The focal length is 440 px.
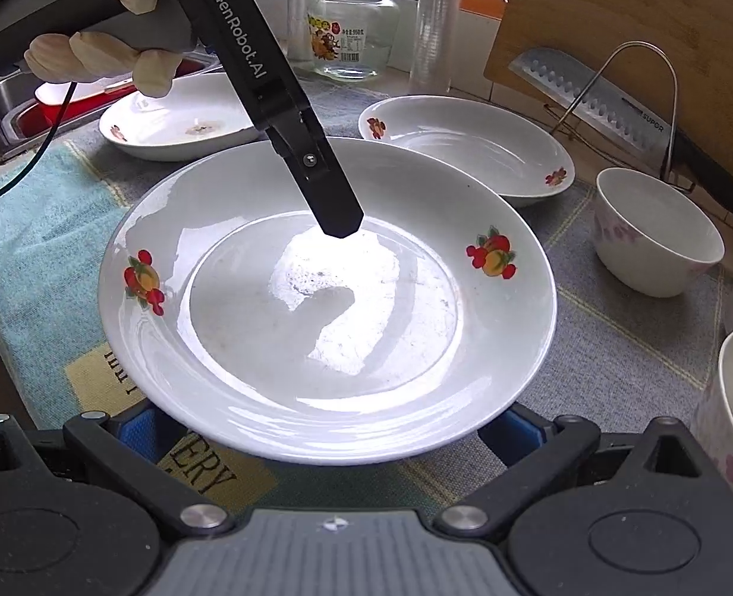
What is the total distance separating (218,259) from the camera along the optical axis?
17.7cm

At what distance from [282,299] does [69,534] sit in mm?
128

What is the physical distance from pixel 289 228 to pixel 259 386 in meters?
0.085

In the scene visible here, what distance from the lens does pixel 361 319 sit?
16.3cm

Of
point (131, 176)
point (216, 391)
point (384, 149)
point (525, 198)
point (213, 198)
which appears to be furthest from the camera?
point (131, 176)

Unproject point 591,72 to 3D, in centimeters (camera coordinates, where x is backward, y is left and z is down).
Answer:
(-33.0, -21.0, -20.2)

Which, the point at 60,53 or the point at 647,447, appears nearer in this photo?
the point at 647,447

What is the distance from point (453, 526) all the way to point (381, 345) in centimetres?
10.1

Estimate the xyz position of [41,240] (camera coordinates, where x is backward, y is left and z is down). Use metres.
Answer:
(-0.253, 0.232, -0.040)

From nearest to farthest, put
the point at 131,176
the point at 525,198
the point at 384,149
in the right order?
the point at 384,149
the point at 525,198
the point at 131,176

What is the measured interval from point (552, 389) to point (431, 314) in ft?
0.309

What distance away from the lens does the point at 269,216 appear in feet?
0.655

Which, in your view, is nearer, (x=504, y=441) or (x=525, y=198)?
(x=504, y=441)

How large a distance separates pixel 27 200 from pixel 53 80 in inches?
7.90

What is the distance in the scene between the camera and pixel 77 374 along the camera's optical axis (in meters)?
0.190

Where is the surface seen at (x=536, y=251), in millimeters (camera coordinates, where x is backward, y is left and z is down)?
(-162, -66, -17)

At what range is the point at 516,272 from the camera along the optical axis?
0.539 ft

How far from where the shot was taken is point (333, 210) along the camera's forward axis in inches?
5.94

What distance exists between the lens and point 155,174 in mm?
316

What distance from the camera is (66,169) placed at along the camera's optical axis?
0.324 metres

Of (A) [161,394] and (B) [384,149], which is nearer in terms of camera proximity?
(A) [161,394]

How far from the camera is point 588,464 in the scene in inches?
3.31

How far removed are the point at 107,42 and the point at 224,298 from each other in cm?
12.9
